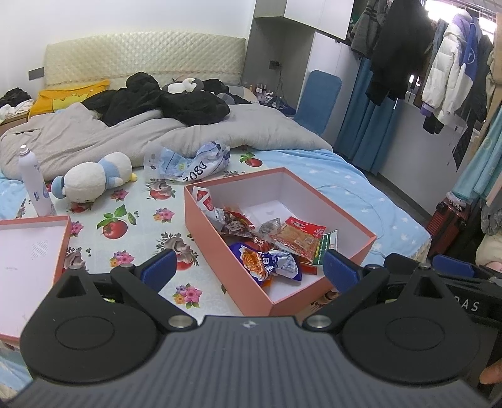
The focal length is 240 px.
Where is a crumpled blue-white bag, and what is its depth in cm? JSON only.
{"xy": [191, 163], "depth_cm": 72.4}
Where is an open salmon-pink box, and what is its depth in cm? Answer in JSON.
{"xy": [219, 238], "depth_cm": 41.1}
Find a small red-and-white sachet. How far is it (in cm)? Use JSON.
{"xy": [204, 201], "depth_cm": 47.2}
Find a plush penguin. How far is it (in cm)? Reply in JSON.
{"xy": [93, 179], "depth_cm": 53.3}
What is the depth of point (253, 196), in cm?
67.9
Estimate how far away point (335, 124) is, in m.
2.460
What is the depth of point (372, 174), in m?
2.415
